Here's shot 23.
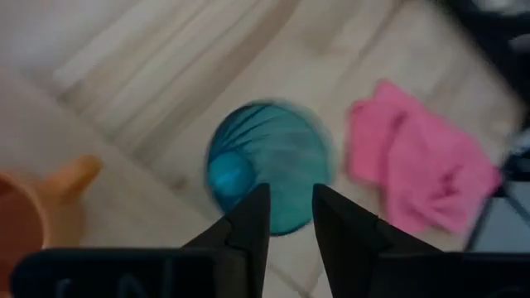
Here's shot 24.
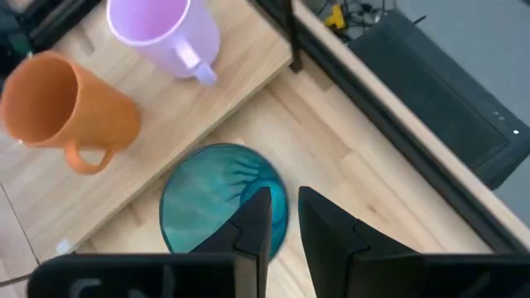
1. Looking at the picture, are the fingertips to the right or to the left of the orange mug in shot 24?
Right
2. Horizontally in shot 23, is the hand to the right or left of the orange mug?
Right
